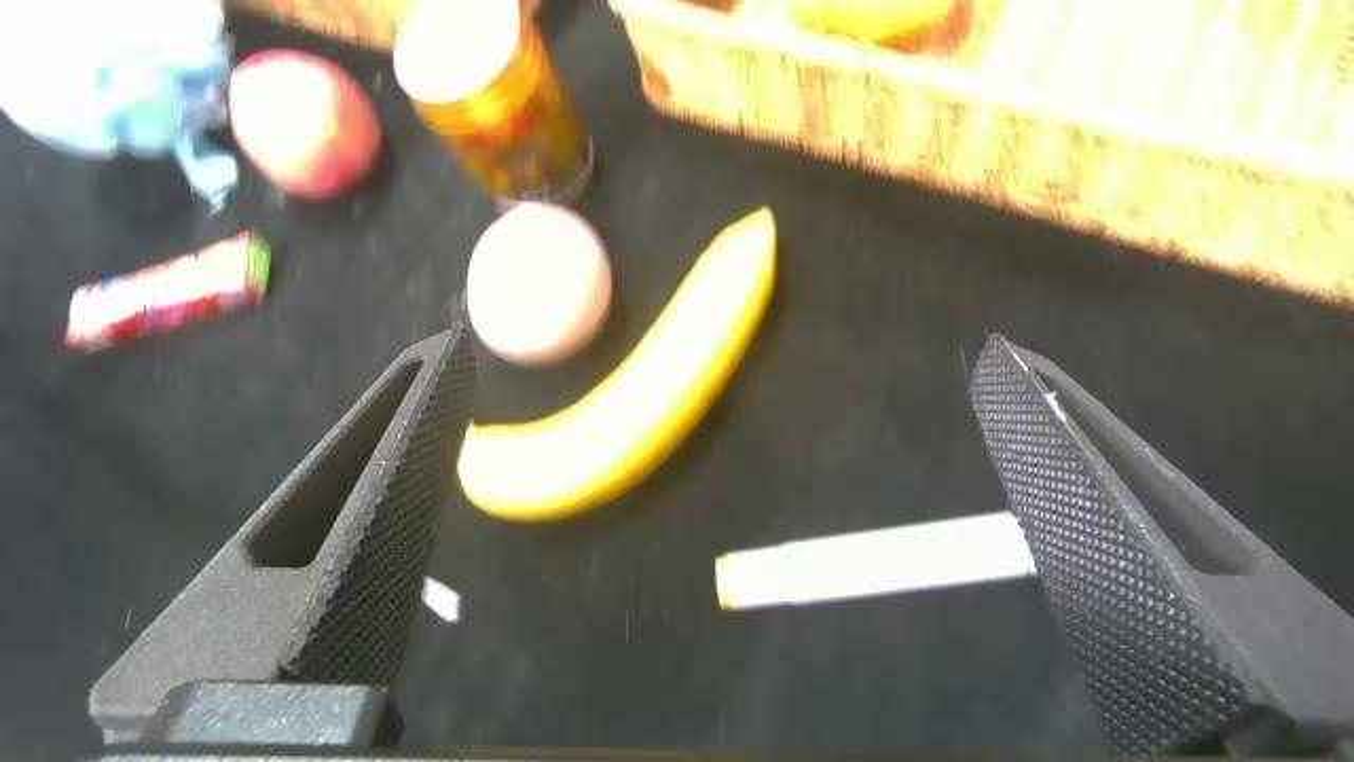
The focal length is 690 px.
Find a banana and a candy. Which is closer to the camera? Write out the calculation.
Banana: at (546, 466), depth ~ 29.1 cm
Candy: at (208, 282), depth ~ 38.6 cm
Compare the depths: 29.1 < 38.6
Closer to the camera: banana
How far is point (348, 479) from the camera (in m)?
0.091
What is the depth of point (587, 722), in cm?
28.1
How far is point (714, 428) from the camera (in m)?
0.309
